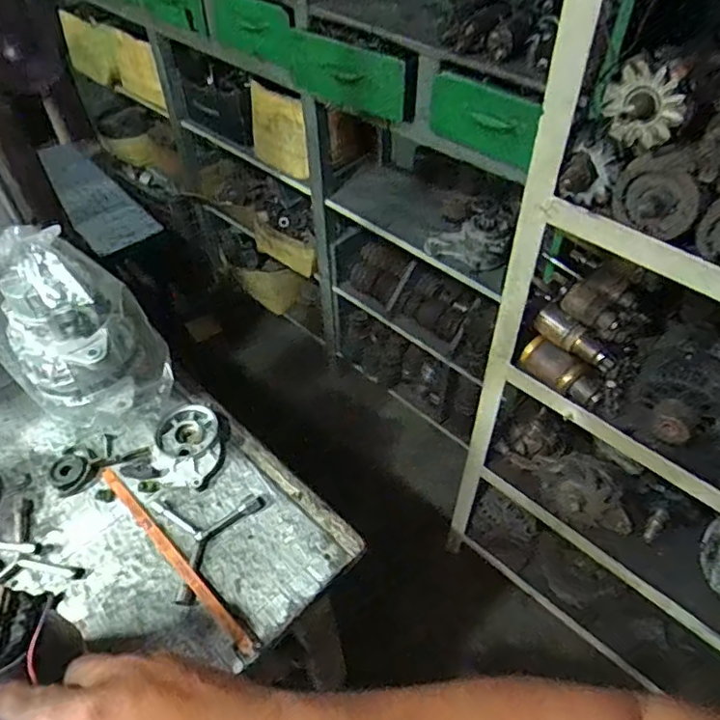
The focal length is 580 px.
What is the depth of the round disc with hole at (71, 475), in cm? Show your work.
Opposite edges: (58, 493), (98, 463)
Real span parallel to the image plane ≈ 6.3 cm
Span in the image = √((98 − 58)² + (493 − 463)²) = 50 px
Distance = focal length × real span ÷ span in the image = 580 × 6.3 ÷ 50 = 73.1 cm
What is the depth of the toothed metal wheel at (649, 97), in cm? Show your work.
Opposite edges: (676, 72), (620, 144)
Real span parallel to the image plane ≈ 9.8 cm
Span in the image = √((676 − 620)² + (144 − 72)²) = 91 px
Distance = focal length × real span ÷ span in the image = 580 × 9.8 ÷ 91 = 62.5 cm
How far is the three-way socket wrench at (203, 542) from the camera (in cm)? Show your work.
Opposite edges: (151, 505), (266, 505)
Real span parallel to the image plane ≈ 13.2 cm
Span in the image = 266 − 151 = 115 px
Distance = focal length × real span ÷ span in the image = 580 × 13.2 ÷ 115 = 66.6 cm
